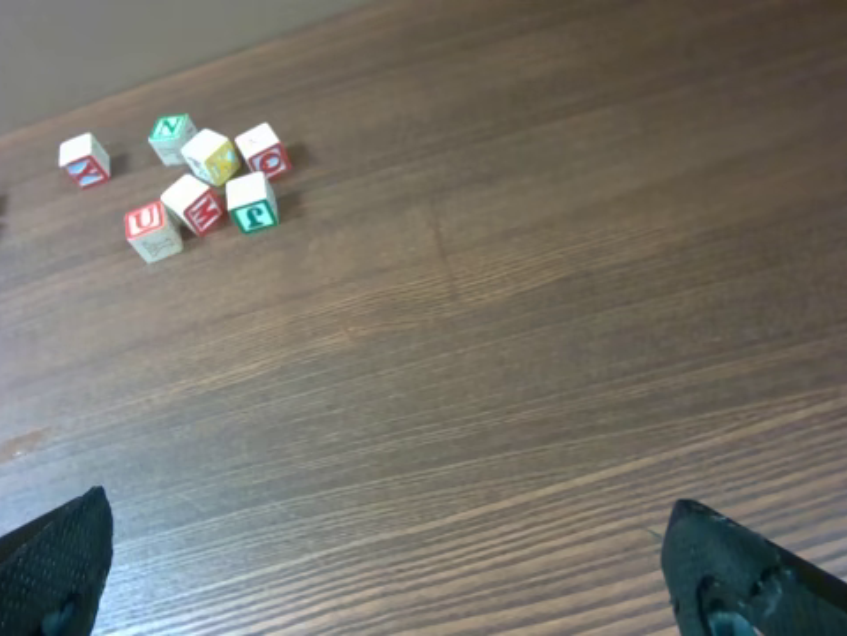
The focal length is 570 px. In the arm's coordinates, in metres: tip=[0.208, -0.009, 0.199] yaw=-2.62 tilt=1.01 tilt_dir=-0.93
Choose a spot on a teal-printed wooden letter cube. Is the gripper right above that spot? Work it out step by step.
Teal-printed wooden letter cube: pixel (249, 195)
Spot straight below the gripper: (470, 626)
Error right in the picture ≈ -0.142 m
Error up in the picture ≈ 0.277 m
Picture right, in the arm's axes = (cos(yaw), sin(yaw)) = (cos(-2.62), sin(-2.62)) = (-0.867, -0.498)
Picture up, in the arm's axes = (-sin(yaw), cos(yaw)) = (0.498, -0.867)
Move = error right × picture right + error up × picture up = -0.142 × (-0.867, -0.498) + 0.277 × (0.498, -0.867) = (0.261, -0.169) m
Target = tip + move = (0.208, -0.009) + (0.261, -0.169) = (0.469, -0.178) m
Distance to move = √(0.261² + (-0.169)²) = 0.311 m
Lined up (within 0.02 m)? 0.311 ≥ 0.02, so no
